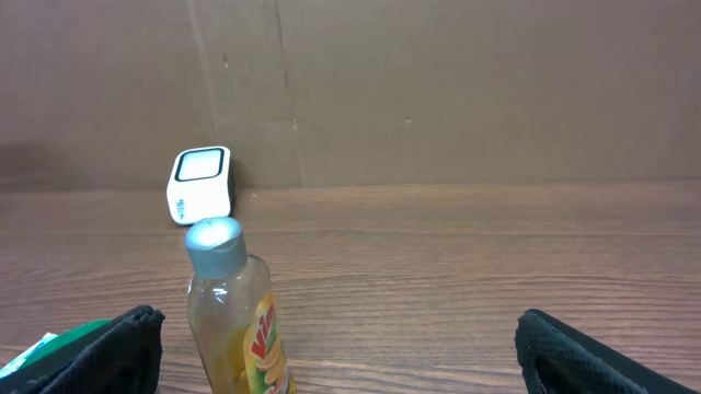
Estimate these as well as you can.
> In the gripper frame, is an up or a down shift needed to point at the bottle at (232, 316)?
down
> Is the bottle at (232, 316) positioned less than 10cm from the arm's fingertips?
no
